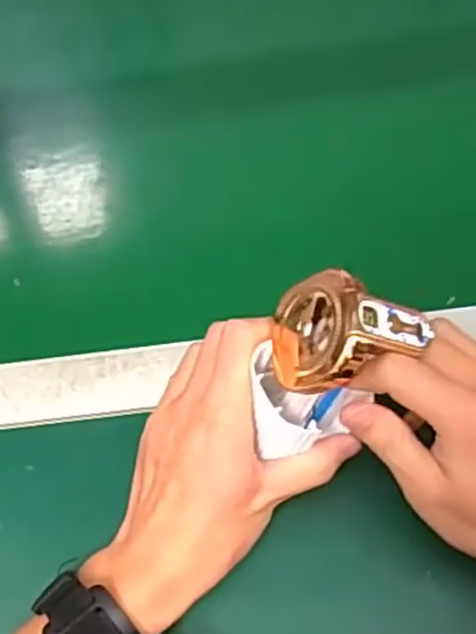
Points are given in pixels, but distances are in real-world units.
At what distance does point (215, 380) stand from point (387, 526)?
0.124 m

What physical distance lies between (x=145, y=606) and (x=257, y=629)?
0.237 feet

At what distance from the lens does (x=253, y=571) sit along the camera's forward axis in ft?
1.252

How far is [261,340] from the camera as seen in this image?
366mm

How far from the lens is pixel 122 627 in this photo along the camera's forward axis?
0.318 metres

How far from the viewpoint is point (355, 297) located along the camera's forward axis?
332 mm

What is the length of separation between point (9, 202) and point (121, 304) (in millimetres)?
131

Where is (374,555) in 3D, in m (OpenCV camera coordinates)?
(0.070, 0.125, 0.388)

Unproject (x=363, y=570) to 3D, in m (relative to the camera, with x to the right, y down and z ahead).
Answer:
(0.064, 0.132, 0.385)

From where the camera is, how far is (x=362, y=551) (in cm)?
38.9

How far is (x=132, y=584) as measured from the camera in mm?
331

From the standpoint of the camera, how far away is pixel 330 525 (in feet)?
1.290

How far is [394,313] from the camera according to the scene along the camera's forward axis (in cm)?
34.3

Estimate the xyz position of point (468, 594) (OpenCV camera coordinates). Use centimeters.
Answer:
(11.3, 13.8, 37.4)

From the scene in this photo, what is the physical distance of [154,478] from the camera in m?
0.358

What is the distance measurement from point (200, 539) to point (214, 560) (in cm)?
1.3
